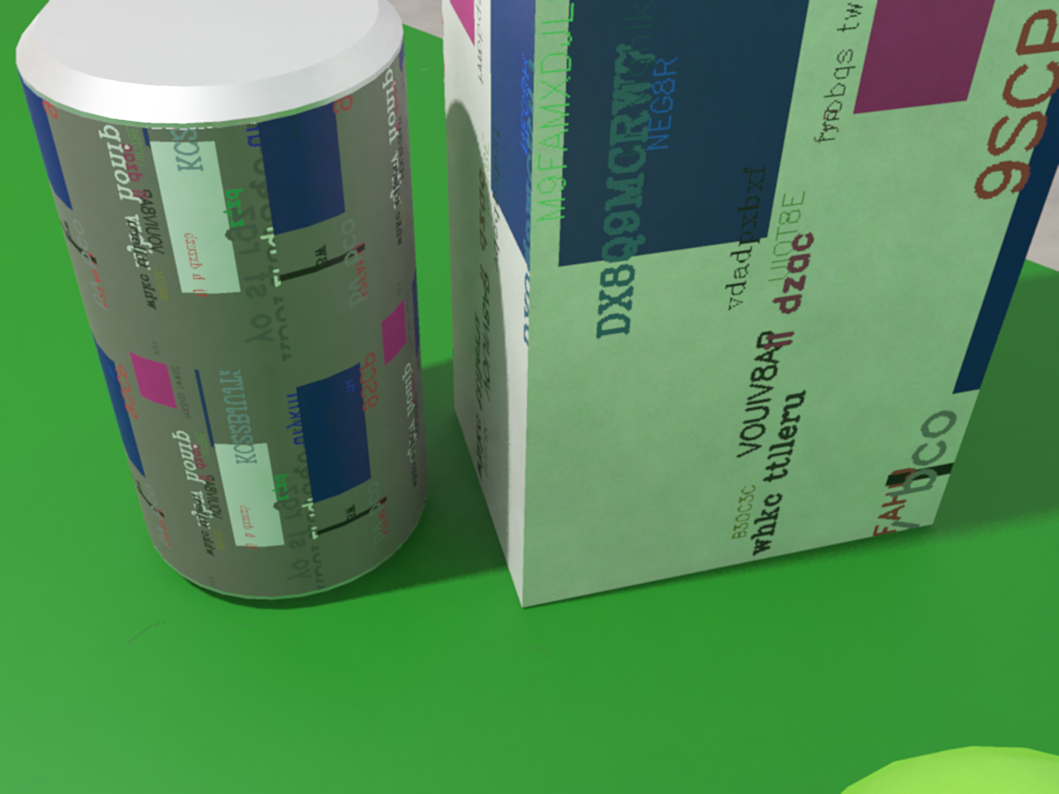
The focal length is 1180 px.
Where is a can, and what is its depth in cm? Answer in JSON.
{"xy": [244, 272], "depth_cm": 20.1}
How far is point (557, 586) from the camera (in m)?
0.259
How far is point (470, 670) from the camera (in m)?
0.248
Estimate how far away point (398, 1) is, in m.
2.287
